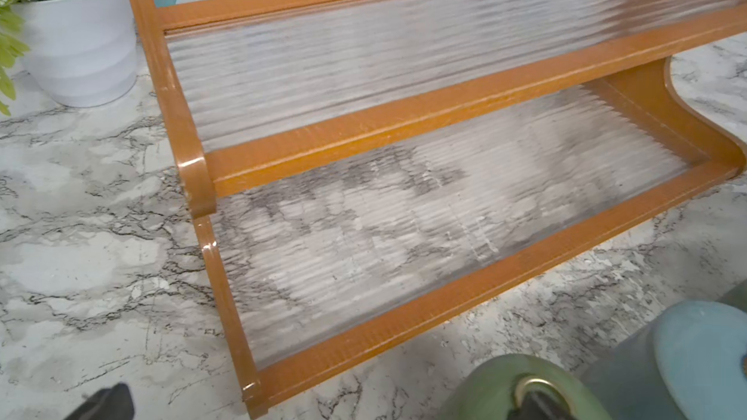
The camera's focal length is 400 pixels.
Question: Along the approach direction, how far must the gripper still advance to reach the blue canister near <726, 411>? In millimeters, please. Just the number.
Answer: 50

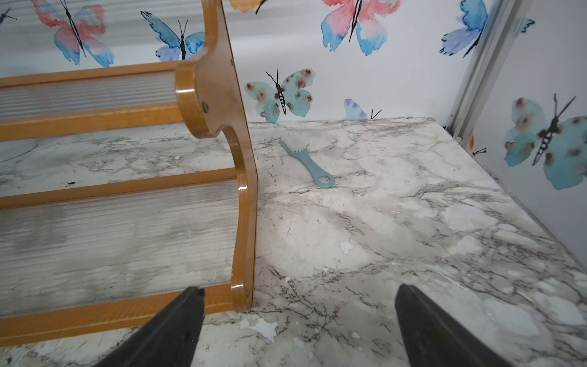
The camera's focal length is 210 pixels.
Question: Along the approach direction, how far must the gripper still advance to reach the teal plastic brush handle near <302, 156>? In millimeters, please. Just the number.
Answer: 275

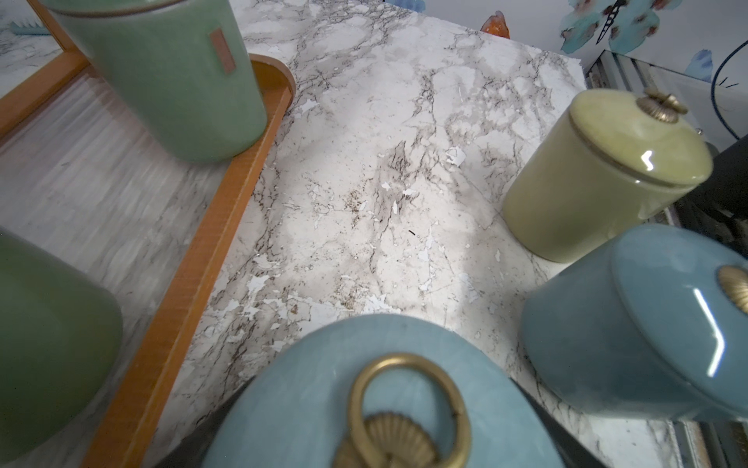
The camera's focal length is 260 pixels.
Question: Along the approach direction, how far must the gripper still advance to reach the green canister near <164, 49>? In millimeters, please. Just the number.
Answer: 83

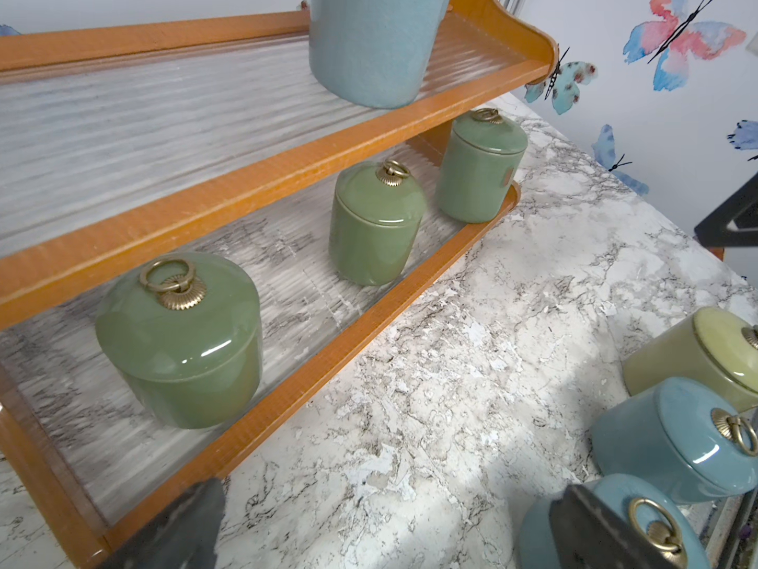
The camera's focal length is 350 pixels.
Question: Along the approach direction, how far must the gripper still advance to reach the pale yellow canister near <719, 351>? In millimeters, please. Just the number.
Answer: 169

